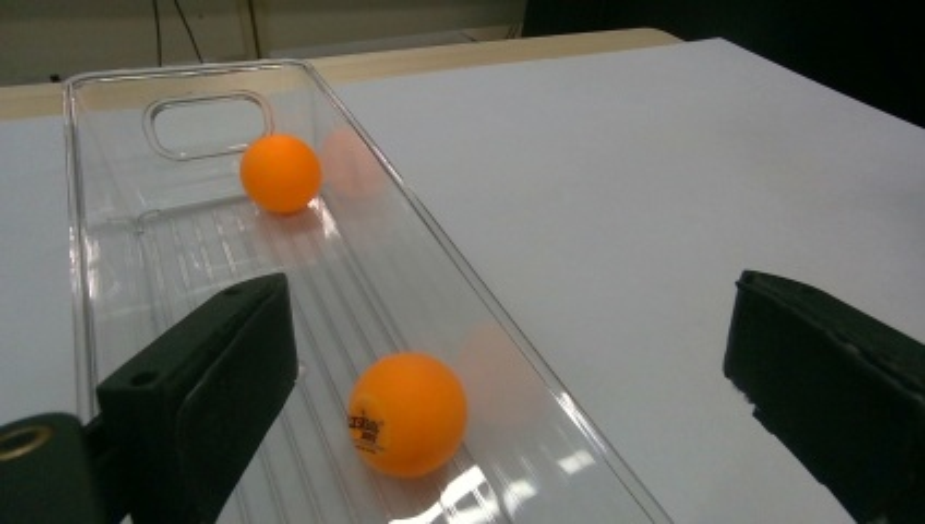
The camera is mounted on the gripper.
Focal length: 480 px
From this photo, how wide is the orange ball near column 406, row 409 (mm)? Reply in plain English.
37 mm or so.
